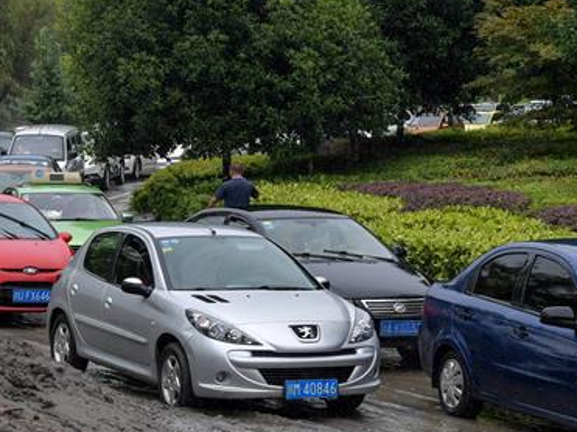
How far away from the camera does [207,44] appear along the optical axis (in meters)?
29.9

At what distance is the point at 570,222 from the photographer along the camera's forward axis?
21.3 m

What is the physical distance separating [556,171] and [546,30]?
14.0ft

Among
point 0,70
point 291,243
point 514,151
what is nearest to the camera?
point 291,243

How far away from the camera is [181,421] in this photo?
1075 cm

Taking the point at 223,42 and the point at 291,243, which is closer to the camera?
the point at 291,243

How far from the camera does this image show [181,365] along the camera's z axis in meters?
11.8

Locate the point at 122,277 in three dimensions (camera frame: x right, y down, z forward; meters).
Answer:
(-1.59, 0.59, 13.13)

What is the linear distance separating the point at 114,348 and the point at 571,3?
84.0 feet

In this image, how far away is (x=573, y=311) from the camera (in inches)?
430

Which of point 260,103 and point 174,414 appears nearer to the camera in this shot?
point 174,414

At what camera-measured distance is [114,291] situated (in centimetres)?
1305

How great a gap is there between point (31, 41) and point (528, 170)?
2048 inches

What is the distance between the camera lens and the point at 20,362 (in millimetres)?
10726

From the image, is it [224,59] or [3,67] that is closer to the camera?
[224,59]

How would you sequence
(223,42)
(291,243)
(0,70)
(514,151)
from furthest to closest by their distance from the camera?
(0,70) → (514,151) → (223,42) → (291,243)

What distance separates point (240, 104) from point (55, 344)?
16994 mm

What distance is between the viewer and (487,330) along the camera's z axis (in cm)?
1186

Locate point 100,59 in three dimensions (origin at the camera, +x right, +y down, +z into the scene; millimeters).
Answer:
(-4198, -3489, 30675)

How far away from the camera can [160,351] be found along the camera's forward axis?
12.2 metres

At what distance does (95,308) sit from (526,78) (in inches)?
958

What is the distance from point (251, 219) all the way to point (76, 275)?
338 cm

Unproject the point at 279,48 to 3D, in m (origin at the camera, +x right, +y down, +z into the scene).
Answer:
(-0.22, -3.68, 30.63)
